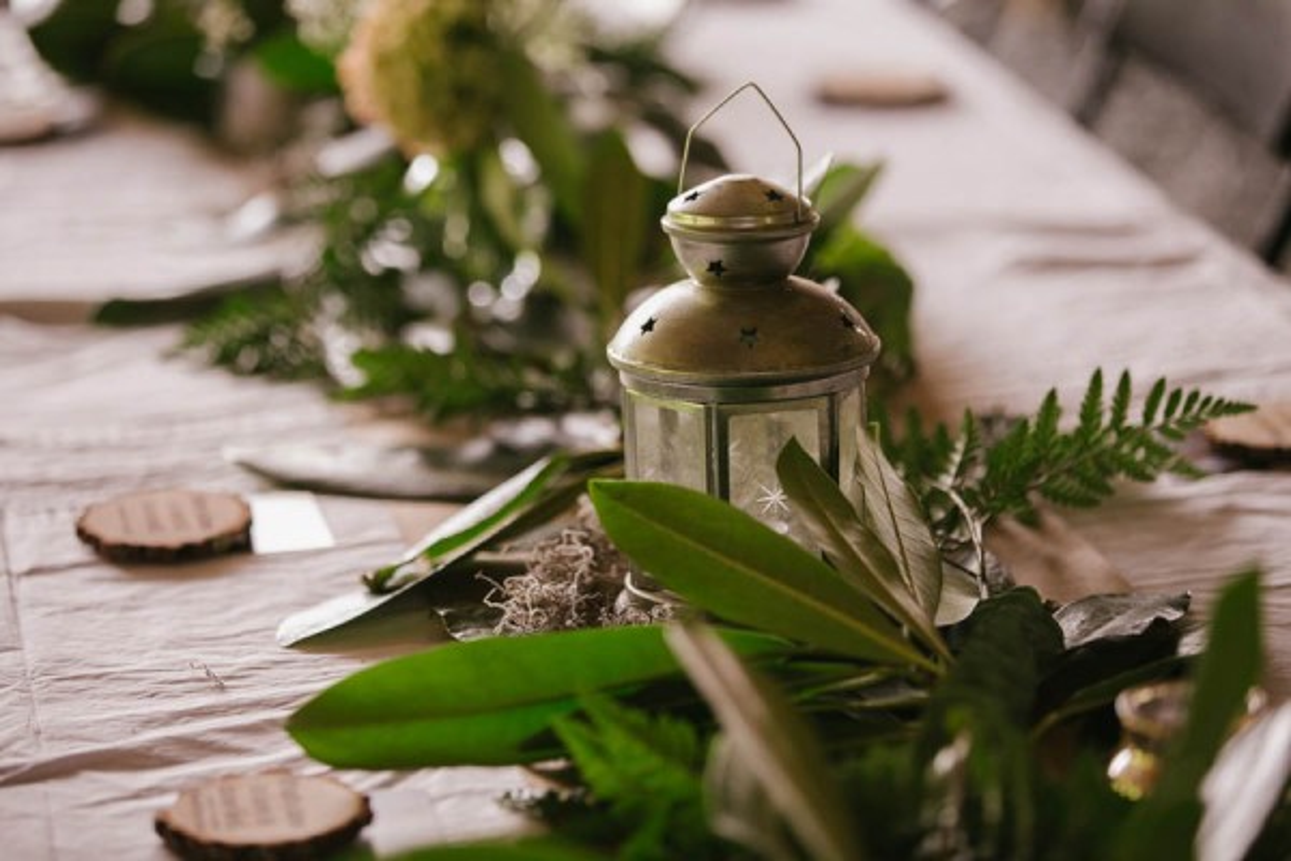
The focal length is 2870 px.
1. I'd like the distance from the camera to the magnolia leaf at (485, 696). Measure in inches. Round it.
The magnolia leaf at (485, 696) sits about 40 inches away.
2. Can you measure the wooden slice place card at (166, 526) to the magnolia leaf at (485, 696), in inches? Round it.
My estimate is 13 inches.
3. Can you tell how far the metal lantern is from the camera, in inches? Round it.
The depth is 44 inches.
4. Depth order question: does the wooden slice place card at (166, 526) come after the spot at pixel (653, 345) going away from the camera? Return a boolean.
True
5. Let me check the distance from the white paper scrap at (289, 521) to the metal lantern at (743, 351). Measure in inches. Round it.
About 12 inches, straight-line.
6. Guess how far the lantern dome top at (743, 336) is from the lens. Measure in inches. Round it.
Estimated at 44 inches.
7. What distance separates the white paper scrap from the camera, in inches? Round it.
Somewhere near 52 inches.
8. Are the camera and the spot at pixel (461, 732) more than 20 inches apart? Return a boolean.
True
